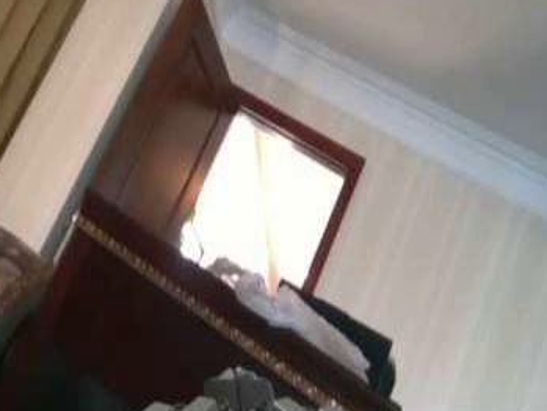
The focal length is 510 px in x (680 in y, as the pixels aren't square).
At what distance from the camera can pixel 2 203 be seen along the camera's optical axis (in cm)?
253.9

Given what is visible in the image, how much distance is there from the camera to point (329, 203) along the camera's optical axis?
315.2cm

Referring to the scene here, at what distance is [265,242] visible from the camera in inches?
123.42

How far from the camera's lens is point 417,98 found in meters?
3.183

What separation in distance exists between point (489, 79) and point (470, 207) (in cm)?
55.1

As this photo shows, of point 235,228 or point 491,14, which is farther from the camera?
point 235,228

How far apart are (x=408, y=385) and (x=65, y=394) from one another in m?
2.373

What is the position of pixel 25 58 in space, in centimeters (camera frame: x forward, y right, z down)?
(303.7, -155.0, -69.1)

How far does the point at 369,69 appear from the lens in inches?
127.28

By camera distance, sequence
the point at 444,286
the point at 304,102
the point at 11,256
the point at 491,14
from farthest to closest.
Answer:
the point at 304,102 > the point at 444,286 > the point at 491,14 > the point at 11,256

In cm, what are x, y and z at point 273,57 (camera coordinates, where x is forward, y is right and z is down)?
(341.8, -1.3, -73.4)

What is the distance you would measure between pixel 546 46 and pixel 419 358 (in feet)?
4.189

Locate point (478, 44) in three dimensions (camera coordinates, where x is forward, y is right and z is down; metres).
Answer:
(2.675, 1.000, -0.595)

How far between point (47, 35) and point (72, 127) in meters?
0.830

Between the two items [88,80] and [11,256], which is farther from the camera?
[88,80]

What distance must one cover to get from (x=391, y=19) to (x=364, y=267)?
1026 millimetres

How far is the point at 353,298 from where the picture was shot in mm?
2933

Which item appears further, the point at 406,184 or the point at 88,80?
the point at 406,184

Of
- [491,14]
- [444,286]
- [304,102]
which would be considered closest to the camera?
[491,14]

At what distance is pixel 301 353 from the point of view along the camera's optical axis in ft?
2.130

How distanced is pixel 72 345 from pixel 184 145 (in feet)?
7.786

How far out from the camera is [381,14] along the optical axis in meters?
2.861

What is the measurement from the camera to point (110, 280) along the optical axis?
689 millimetres
